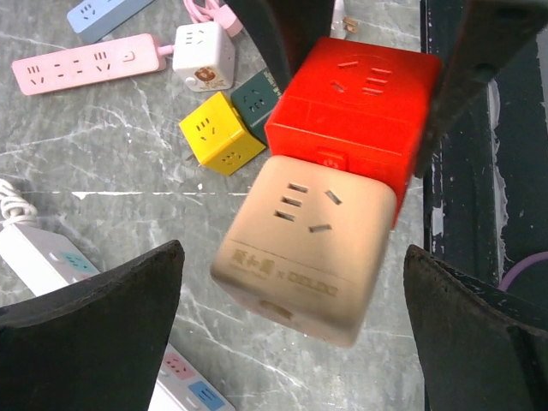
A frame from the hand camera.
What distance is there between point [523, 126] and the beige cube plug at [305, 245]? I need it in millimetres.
354 millimetres
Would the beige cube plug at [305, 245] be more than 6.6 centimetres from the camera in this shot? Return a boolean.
true
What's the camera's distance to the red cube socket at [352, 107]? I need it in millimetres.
144 millimetres
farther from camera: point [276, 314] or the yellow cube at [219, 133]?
the yellow cube at [219, 133]
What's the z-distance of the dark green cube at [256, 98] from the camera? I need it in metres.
0.391 metres
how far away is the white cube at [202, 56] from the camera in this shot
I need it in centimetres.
42.4 centimetres
